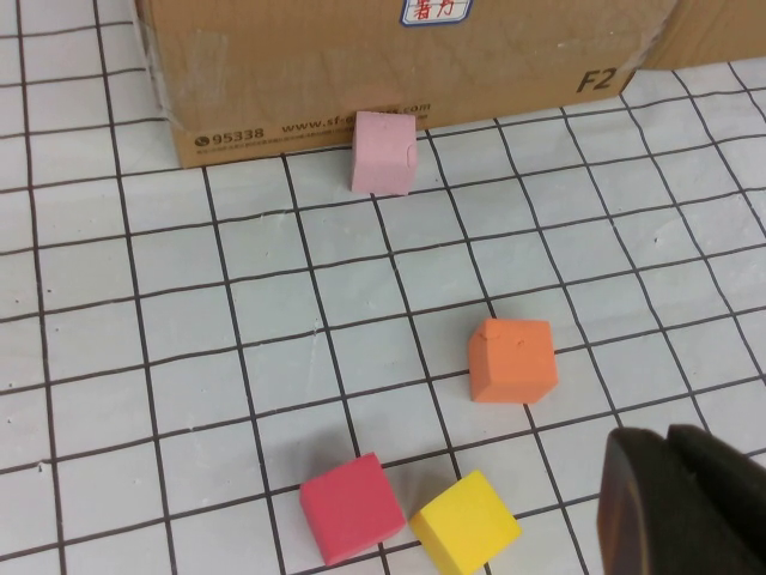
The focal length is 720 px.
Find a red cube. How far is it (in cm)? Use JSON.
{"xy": [352, 506], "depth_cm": 33.1}
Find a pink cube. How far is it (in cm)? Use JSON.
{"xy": [384, 150], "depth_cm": 42.2}
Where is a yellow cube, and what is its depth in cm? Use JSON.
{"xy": [466, 524], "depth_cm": 33.8}
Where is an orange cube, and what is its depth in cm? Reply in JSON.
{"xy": [514, 359], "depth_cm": 36.9}
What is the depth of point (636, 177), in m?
0.48
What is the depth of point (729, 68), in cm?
53.3
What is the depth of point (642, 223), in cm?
46.1
